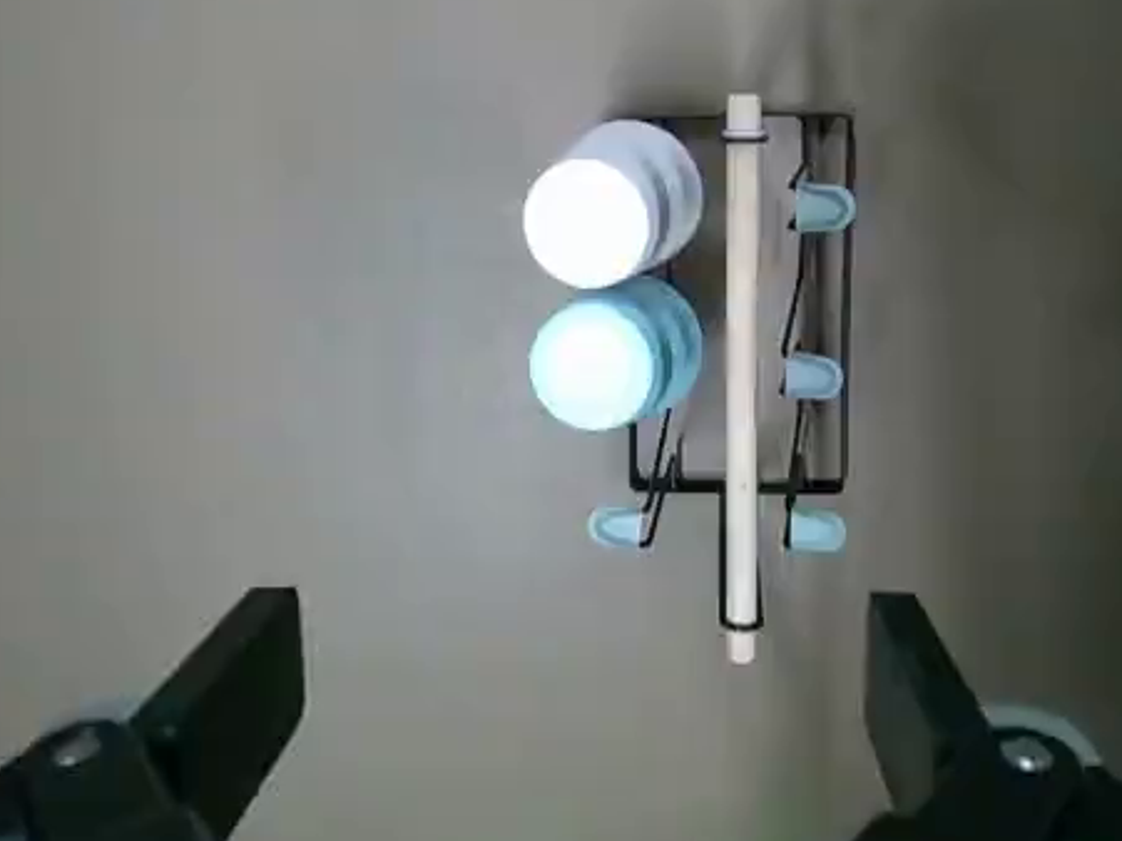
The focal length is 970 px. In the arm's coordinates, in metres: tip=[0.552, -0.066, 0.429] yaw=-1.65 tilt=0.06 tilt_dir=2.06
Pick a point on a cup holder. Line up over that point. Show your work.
Cup holder: pixel (745, 381)
Where the gripper would land: (667, 290)
Error right in the picture ~ 0.035 m
Error up in the picture ~ -0.027 m
Picture right, in the arm's axes = (cos(yaw), sin(yaw)) = (cos(-1.65), sin(-1.65)) = (-0.079, -0.997)
Picture up, in the arm's axes = (-sin(yaw), cos(yaw)) = (0.997, -0.079)
Move = error right * picture right + error up * picture up = 0.035 * (-0.079, -0.997) + (-0.027) * (0.997, -0.079) = (-0.030, -0.033) m
New position = tip + move = (0.552, -0.066) + (-0.030, -0.033) = (0.522, -0.099) m
Length of the move = sqrt((-0.030)**2 + (-0.033)**2) = 0.045 m
Lined up to begin with (within 0.02 m)? 0.045 >= 0.02, so no
